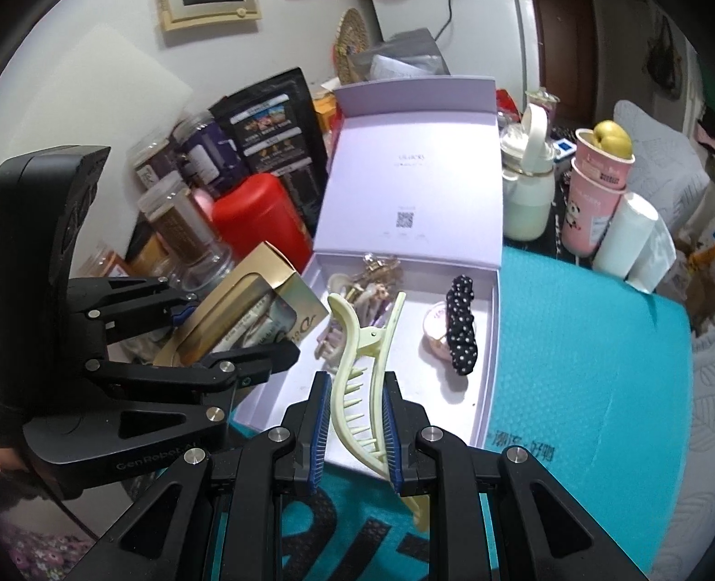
Prompt: How much distance lies between the teal mat located at <590, 382> and the spot at pixel <383, 440>, point to point?
Response: The distance of the teal mat located at <590, 382> from the spot at pixel <383, 440> is about 27.5 centimetres.

Prompt: distance from the spot at pixel <249, 457> to the spot at pixel <565, 384>?
Response: Going straight from the spot at pixel <249, 457> to the spot at pixel <565, 384> covers 30.3 centimetres.

Prompt: Please tell me the depth of the teal mat located at <590, 382> as seen from the camera.
Response: From the viewpoint of this photo, the teal mat located at <590, 382> is 21.6 centimetres away.

Prompt: What's the camera's distance to the spot at pixel <152, 162>?
Response: Measured from the camera, the spot at pixel <152, 162> is 25.9 centimetres away.

Prompt: Give me the range from the camera to the spot at pixel <383, 440>.
Response: From the viewpoint of this photo, the spot at pixel <383, 440> is 9.5 centimetres away.

Prompt: Which of the spot at pixel <565, 384> and the spot at pixel <158, 465> is at the greater distance from the camera?
Response: Depth comparison of the spot at pixel <565, 384> and the spot at pixel <158, 465>: the farther is the spot at pixel <565, 384>.

Prompt: So how far away from us is the spot at pixel <249, 457> in this picture?
Response: From the lens, the spot at pixel <249, 457> is about 6.5 centimetres away.

Prompt: What depth does the camera see the spot at pixel <252, 470> at?
Response: From the viewpoint of this photo, the spot at pixel <252, 470> is 5.9 centimetres away.

